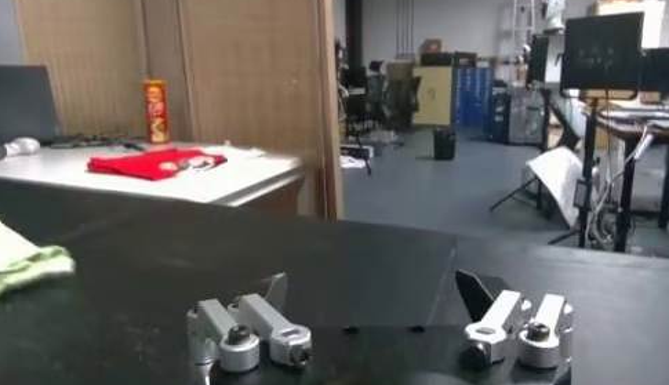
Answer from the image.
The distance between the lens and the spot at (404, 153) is 5.5 m.
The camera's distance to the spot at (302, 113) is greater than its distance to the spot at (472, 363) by 1.5 m.
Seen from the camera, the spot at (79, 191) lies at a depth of 0.9 m.
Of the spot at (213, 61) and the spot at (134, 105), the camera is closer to the spot at (213, 61).
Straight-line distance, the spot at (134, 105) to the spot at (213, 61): 0.6 m.
